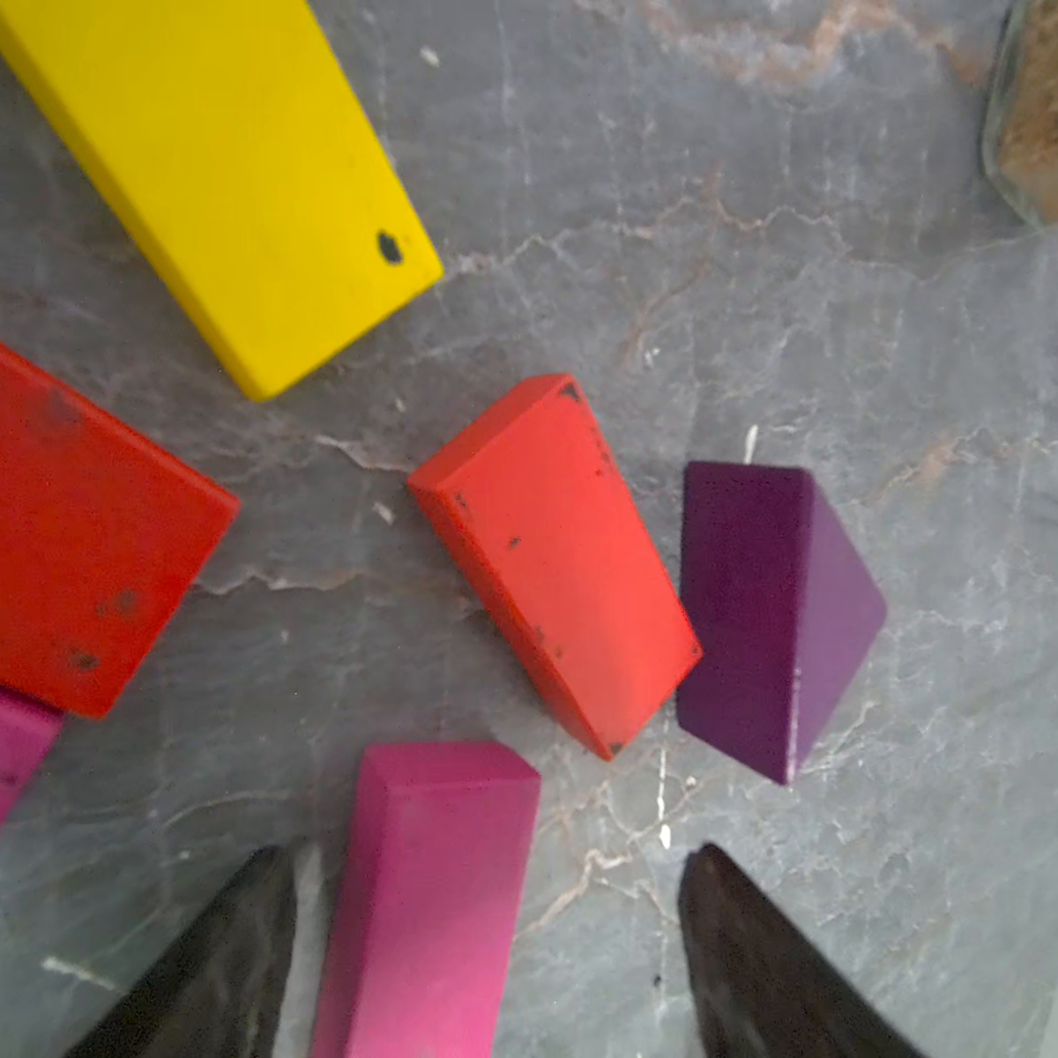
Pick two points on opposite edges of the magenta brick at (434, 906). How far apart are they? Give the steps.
Physical size ≈ 3.1 cm
Opposite edges: (340, 889), (516, 921)
Size in pixels = √((516 − 340)² + (921 − 889)²) = 179 px
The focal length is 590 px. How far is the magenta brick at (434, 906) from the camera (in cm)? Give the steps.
Depth = focal length × physical size ÷ size in pixels = 590 × 3.1 ÷ 179 = 10.2 cm
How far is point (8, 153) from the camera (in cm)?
6.9
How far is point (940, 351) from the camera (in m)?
0.174
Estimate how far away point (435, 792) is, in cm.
9.2
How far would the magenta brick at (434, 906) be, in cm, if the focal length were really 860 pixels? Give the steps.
Depth = focal length × physical size ÷ size in pixels = 860 × 3.1 ÷ 179 = 14.9 cm
